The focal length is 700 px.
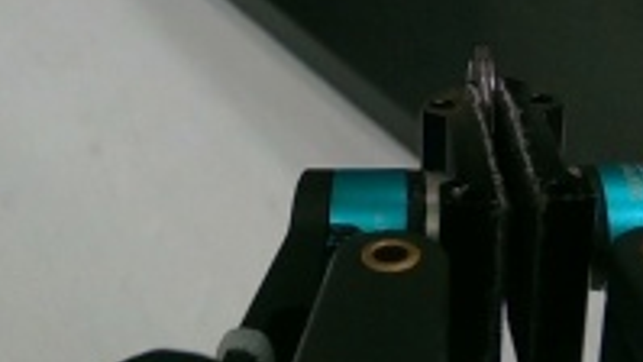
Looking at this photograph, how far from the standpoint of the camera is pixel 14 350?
23.7 cm

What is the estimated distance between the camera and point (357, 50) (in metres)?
0.269

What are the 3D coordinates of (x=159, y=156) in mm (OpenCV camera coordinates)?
(-57, -9, 261)

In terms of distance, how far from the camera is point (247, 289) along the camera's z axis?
23.5 cm

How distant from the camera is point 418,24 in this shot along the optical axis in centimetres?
27.1

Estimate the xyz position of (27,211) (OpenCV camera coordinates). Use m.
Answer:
(-0.100, 0.010, 0.258)

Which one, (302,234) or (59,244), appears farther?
(59,244)

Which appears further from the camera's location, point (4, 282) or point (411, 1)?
point (411, 1)

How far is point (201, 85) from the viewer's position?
0.894 ft

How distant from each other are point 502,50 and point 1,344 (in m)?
0.197

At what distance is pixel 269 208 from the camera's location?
24.7 centimetres

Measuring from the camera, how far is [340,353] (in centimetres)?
5.9

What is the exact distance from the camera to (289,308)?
7.8 centimetres

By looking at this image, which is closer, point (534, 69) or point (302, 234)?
point (302, 234)

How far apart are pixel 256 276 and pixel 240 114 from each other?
0.206 feet

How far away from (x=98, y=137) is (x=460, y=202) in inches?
8.35

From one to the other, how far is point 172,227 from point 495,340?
179 millimetres

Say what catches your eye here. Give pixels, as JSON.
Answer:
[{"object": "small metal ring", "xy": [483, 72]}]
